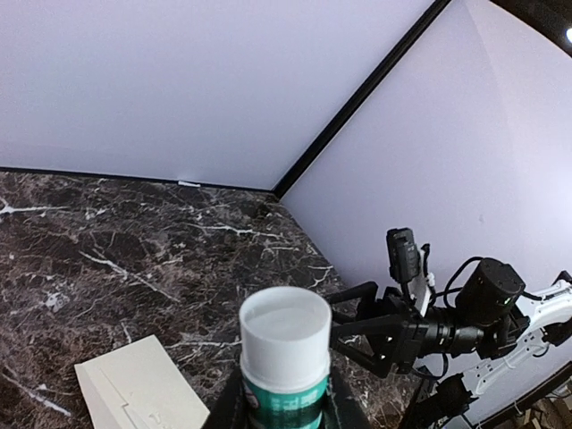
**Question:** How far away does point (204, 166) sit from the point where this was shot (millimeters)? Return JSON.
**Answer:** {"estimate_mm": 725}

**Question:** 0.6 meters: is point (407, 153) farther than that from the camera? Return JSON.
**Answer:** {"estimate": true}

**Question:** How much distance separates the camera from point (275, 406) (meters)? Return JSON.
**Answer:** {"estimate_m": 0.069}

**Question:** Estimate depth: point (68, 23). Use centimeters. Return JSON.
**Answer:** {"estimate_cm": 30.0}

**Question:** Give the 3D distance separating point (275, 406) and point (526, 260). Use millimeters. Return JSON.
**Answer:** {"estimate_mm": 836}

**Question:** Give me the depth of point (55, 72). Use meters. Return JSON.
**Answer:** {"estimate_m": 0.340}

